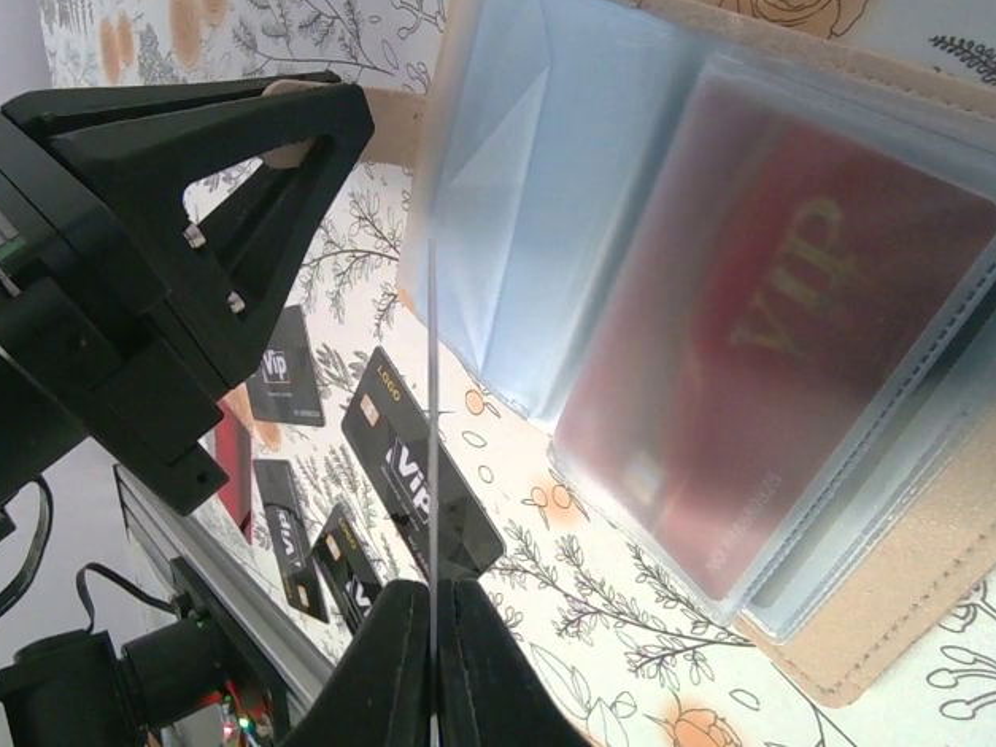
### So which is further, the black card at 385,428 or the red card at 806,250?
black card

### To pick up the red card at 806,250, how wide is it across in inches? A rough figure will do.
2

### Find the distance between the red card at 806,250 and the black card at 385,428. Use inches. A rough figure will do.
7

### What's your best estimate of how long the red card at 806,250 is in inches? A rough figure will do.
3

